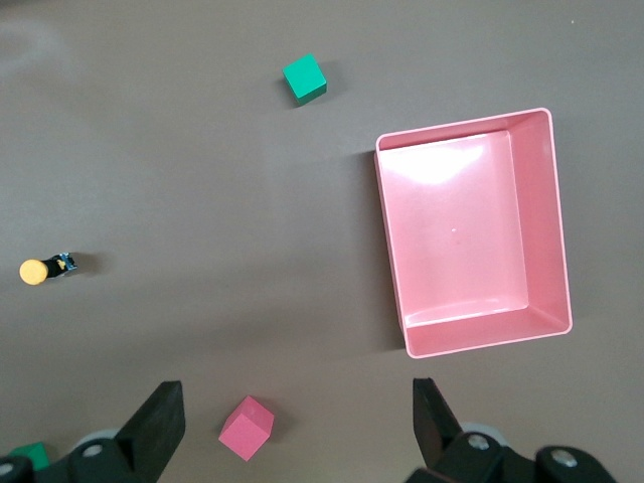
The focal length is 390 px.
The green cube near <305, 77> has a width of 1.9 inches.
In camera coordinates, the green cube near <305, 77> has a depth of 22.2 inches.
